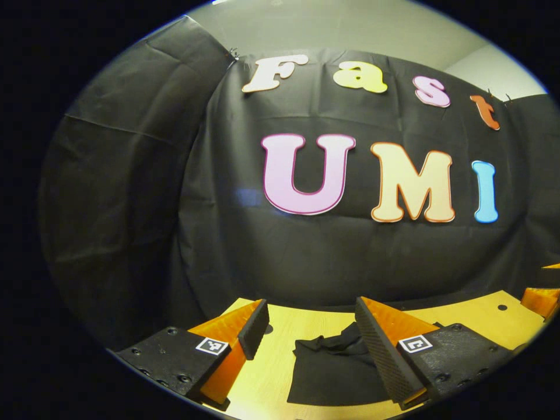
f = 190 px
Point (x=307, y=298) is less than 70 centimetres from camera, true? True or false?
true
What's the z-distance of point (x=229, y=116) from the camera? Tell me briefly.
Roughly 66.2 centimetres.
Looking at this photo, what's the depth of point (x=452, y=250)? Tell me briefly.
43.0 centimetres or so.
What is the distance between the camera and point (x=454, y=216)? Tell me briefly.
About 43.7 centimetres from the camera.
